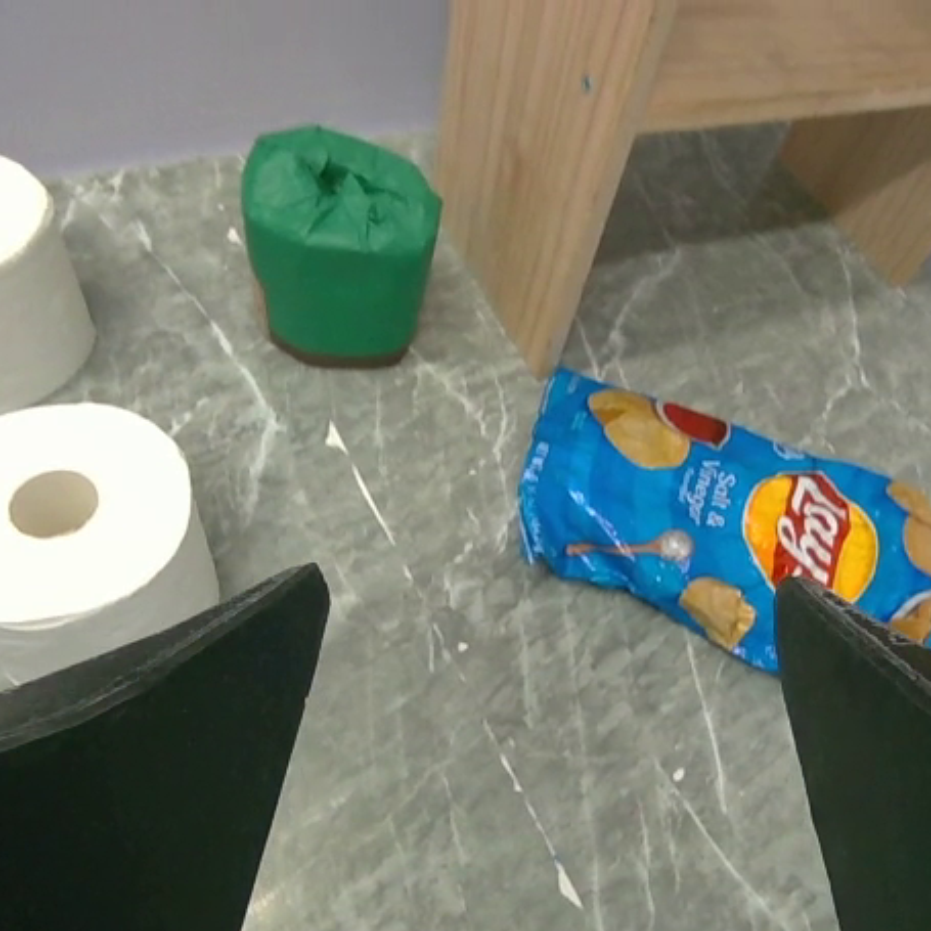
Measured from the gripper's fingertips, which is farther: the chip bag seen at <651, 500> or the white roll seen at <11, 332>? Return JSON. -> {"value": "white roll"}
If the white roll seen at <11, 332> were picked up and set down at the green-wrapped paper towel roll seen at <342, 215>, which way would it have moved across the image: left or right? Return JSON. -> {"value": "right"}
To land on the green-wrapped paper towel roll seen at <342, 215>, should the chip bag seen at <651, 500> move up or down on screen? Return JSON. -> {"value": "up"}
